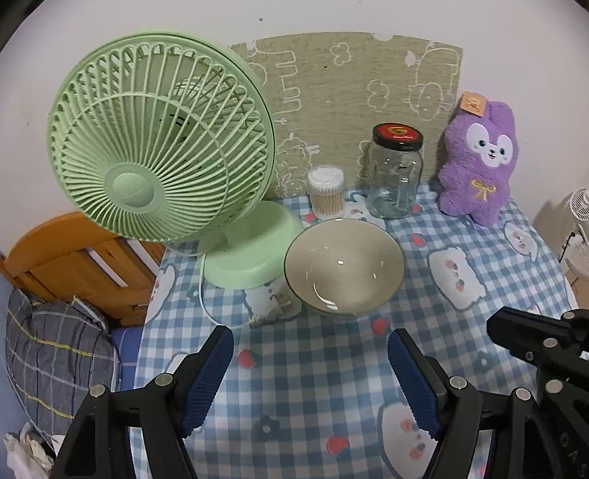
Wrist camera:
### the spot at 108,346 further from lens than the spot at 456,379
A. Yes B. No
A

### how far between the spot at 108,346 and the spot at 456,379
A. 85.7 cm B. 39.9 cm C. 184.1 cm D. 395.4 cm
A

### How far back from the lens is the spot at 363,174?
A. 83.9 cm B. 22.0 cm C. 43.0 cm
C

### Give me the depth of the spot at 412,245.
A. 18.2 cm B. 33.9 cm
B

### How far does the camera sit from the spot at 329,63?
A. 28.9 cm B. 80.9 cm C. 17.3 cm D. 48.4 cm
A

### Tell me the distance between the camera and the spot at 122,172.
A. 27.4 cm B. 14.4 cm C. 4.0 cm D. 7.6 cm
B

